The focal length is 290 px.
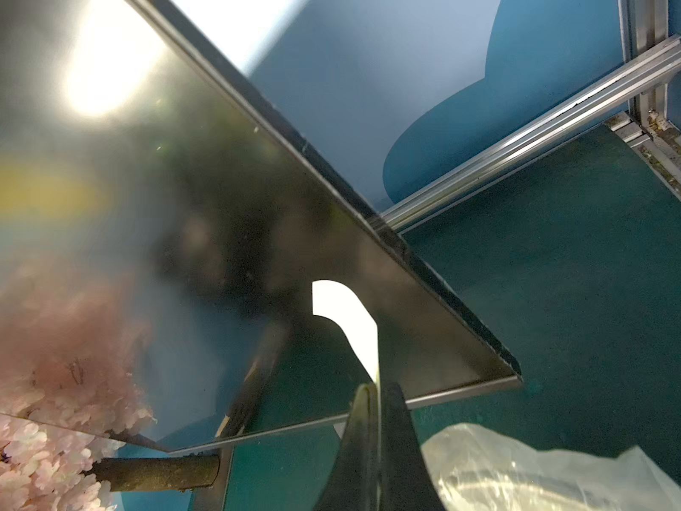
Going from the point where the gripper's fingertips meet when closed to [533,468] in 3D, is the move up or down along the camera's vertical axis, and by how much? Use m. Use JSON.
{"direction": "down", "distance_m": 0.050}

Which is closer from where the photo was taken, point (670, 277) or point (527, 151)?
point (670, 277)

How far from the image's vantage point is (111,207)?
130 millimetres

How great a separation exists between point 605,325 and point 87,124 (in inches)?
19.09

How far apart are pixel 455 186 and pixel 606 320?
27.7 centimetres

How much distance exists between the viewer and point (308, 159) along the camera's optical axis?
10.5cm

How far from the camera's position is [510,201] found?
47.6 centimetres

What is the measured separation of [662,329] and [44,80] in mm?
507

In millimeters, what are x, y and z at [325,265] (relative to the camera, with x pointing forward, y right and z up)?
(143, -6, -4)

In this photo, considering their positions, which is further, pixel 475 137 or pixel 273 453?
pixel 273 453

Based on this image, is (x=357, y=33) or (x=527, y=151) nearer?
(x=357, y=33)

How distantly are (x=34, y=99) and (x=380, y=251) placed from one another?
0.13m

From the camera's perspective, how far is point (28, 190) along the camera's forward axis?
0.421 feet

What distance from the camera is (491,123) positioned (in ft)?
1.43

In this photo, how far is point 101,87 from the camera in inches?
3.62

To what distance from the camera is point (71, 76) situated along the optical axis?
91mm

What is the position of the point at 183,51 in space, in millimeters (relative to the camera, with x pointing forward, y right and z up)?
(82, -43, 53)

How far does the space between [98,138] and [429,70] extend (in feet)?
1.32

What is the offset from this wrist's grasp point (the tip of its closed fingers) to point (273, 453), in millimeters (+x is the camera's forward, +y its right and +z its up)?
(563, -151, -355)

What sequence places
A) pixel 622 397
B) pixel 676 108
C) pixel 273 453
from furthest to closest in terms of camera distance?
1. pixel 273 453
2. pixel 676 108
3. pixel 622 397

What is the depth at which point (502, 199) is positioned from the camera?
489 millimetres

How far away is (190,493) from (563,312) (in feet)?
3.09

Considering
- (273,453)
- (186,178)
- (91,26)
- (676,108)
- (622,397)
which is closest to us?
(91,26)

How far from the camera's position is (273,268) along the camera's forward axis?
14.9 centimetres

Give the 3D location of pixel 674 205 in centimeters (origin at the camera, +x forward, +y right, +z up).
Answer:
(31.6, 41.8, 5.8)

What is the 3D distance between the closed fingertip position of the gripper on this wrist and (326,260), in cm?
6.4

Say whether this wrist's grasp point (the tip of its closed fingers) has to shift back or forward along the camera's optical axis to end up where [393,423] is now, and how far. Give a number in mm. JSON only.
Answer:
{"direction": "back", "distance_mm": 24}
